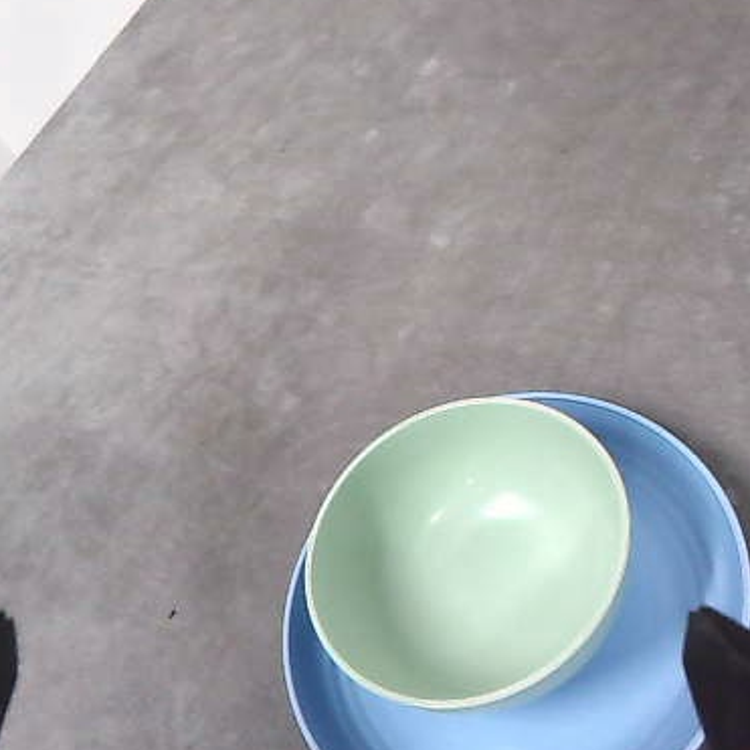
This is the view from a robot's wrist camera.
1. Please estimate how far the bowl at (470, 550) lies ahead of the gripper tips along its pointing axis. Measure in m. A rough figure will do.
Close to 0.26 m.
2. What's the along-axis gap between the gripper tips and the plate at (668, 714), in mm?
177 mm or so.
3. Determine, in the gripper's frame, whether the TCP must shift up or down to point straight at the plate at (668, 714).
It's down.
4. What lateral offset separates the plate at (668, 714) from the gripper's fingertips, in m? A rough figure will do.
Estimate: 0.12 m to the right.
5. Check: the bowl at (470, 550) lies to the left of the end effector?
Nope.
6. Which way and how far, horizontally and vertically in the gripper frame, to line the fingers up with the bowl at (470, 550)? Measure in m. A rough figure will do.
Move 0.05 m to the right and 0.14 m down.
